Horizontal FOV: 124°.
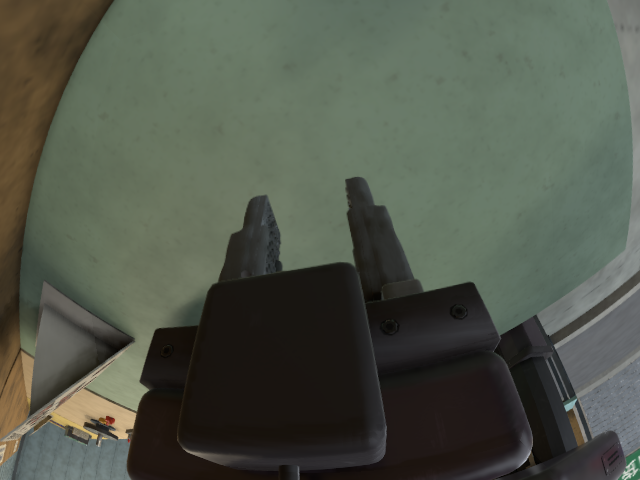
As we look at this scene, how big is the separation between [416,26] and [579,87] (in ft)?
0.614

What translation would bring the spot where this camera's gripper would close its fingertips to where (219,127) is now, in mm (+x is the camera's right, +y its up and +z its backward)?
(-77, 74, -62)

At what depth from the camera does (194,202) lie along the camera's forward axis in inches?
10.36

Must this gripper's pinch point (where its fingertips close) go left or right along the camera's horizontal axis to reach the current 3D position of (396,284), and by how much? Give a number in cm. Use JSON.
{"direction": "right", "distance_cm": 2.8}

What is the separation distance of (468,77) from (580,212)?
26.1cm

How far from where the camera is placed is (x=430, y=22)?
0.552 feet

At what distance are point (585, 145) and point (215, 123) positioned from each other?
38.2cm

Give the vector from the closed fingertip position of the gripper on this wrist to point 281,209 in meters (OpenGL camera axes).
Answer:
(-0.031, 0.011, -0.116)

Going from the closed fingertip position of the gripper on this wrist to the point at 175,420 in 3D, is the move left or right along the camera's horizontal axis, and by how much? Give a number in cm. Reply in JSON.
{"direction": "left", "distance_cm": 2.9}

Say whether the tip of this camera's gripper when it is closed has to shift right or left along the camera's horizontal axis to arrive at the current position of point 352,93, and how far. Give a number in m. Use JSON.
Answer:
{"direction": "right", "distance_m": 0.030}

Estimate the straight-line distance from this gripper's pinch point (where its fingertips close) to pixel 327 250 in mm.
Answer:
154

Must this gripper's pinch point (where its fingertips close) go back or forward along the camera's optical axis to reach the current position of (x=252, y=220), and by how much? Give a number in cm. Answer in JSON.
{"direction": "back", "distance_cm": 2.5}

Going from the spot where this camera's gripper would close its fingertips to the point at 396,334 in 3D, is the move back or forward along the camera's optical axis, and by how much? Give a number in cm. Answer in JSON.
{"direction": "back", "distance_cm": 9.2}

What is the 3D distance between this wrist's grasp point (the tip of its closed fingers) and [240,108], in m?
0.116

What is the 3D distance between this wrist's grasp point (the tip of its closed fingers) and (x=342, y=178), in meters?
0.107

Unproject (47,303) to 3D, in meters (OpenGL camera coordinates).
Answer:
(-0.492, -0.115, -0.366)

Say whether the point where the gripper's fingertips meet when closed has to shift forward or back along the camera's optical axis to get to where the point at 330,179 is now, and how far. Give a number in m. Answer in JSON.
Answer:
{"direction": "forward", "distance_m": 0.098}

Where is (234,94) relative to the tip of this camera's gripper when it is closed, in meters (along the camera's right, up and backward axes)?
(-0.061, 0.095, -0.045)

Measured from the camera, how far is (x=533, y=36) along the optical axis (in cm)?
16.3

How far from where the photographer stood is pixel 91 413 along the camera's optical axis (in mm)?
917
